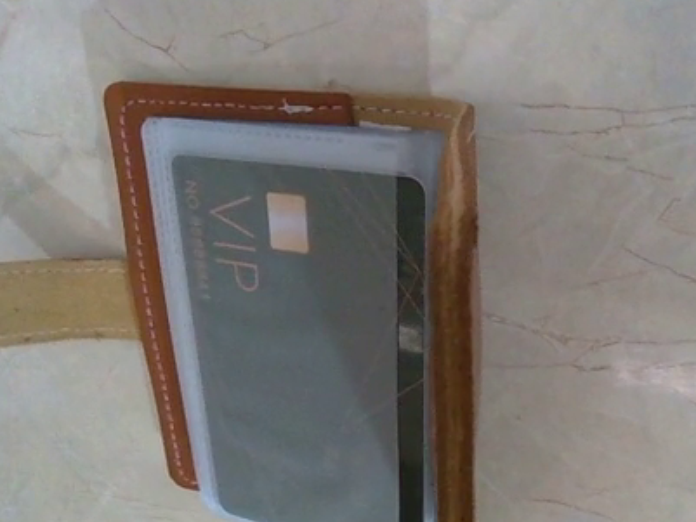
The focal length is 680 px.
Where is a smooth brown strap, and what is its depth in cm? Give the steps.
Pixel: (21, 302)
Opposite edges: (10, 265), (18, 344)
Span in the image = sqrt((18 - 10)^2 + (344 - 265)^2) = 79 px
True span: about 2.0 cm
Distance from the camera = focal length * true span / span in the image = 680 * 2.0 / 79 = 17.2 cm
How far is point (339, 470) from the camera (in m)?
0.15
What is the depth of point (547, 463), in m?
0.15
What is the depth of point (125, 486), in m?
0.20
